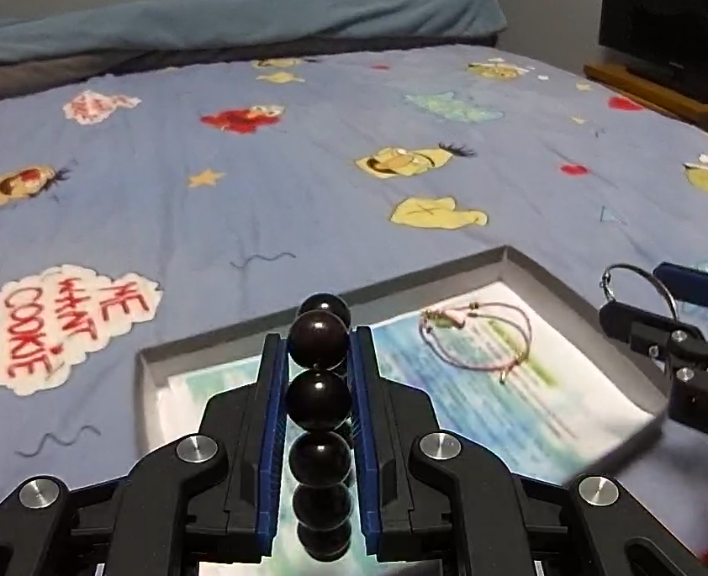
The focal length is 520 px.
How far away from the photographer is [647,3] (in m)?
1.316

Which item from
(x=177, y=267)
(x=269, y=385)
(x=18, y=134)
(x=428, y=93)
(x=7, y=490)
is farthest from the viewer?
(x=428, y=93)

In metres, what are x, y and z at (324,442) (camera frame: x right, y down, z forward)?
(-0.006, 0.035, 0.112)

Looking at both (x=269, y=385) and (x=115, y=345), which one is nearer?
(x=269, y=385)

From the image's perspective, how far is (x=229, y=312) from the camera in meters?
0.396

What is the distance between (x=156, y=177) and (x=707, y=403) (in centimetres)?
59.7

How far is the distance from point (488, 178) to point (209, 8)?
82.1cm

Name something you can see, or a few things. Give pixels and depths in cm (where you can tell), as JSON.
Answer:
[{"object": "black bead bracelet", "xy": [318, 396]}, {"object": "grey tray", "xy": [539, 277], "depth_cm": 38.3}]

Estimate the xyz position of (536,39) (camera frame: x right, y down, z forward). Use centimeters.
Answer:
(85.1, -109.7, 204.6)

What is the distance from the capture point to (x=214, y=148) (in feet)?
2.163

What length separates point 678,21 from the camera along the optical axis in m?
1.238

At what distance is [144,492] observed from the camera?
0.067 m

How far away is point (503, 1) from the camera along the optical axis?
2.153m

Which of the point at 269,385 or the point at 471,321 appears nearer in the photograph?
the point at 269,385

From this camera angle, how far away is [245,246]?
1.547 feet

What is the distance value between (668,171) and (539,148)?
197 mm

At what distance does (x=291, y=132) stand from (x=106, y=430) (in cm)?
52.1

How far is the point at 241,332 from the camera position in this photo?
34.2 cm
